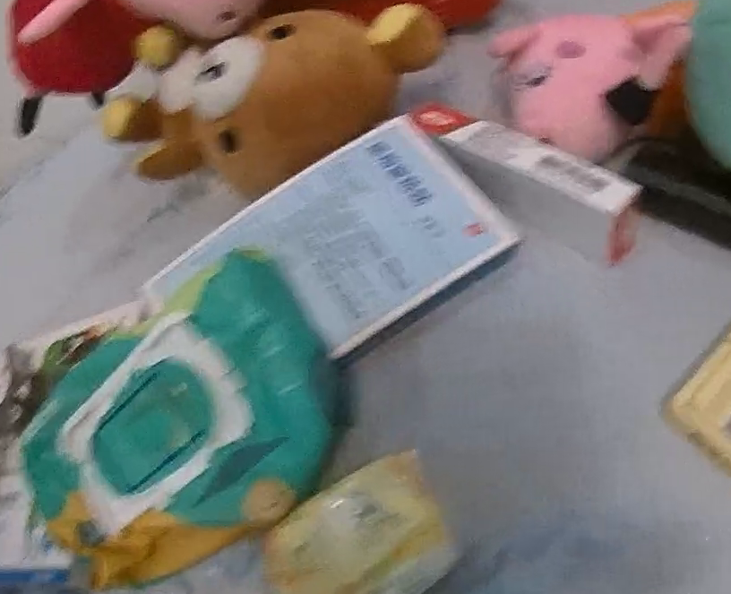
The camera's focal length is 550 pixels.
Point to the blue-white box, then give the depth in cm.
381,231, 26.6 centimetres
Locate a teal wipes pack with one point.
184,410
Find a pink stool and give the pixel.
pink stool not found
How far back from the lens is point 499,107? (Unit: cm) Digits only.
33.8
